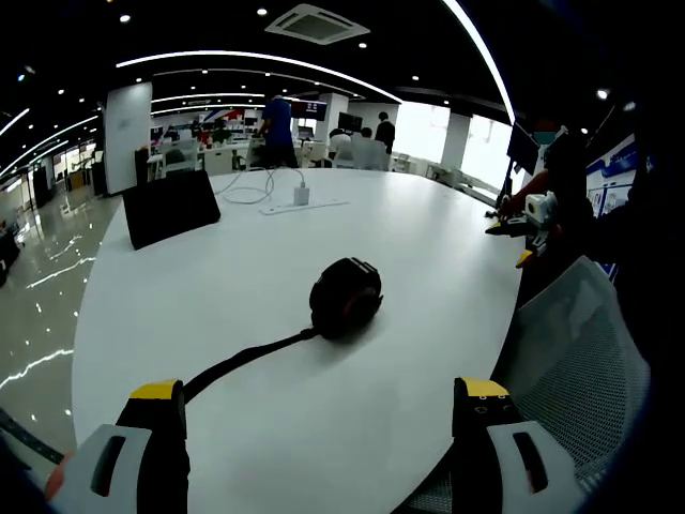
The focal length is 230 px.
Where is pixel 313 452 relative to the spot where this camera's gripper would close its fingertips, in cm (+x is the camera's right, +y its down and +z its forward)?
(-1.8, 9.8, 3.7)

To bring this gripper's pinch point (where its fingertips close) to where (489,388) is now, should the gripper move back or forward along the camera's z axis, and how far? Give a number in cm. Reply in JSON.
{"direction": "back", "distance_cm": 3.6}

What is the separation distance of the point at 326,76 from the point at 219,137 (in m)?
3.391

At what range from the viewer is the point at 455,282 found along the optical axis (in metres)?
0.410

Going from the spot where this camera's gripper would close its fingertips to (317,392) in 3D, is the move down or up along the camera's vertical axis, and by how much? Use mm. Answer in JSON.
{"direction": "down", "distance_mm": 62}

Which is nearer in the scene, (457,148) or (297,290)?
(297,290)

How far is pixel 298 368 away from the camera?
8.84 inches

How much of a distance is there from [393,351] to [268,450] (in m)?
0.181

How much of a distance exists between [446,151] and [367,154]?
4.350 m

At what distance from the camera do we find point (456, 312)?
33.4cm

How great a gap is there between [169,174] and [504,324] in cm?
332.6

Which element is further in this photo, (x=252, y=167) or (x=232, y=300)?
(x=252, y=167)

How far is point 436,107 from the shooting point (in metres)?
4.248

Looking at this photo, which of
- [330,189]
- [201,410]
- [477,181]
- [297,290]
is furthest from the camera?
[477,181]

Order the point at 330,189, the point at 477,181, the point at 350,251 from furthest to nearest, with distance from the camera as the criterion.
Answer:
the point at 477,181 > the point at 330,189 > the point at 350,251

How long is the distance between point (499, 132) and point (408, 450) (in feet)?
19.828

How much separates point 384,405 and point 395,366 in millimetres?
53

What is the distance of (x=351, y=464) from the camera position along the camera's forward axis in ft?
0.476

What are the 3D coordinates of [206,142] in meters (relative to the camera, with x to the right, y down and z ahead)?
(-2.015, -2.115, 2.887)

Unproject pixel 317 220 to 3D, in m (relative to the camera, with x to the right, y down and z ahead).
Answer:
(-0.030, -0.131, 0.562)

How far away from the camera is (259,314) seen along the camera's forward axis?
28.0cm

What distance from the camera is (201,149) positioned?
2.590 m

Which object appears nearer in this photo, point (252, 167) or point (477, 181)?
point (252, 167)

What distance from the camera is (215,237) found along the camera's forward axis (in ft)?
1.404

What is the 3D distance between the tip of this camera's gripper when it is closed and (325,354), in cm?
13.4

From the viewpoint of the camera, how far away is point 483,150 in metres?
3.829

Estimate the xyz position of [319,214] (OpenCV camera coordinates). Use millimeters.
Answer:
(-26, -154, 597)
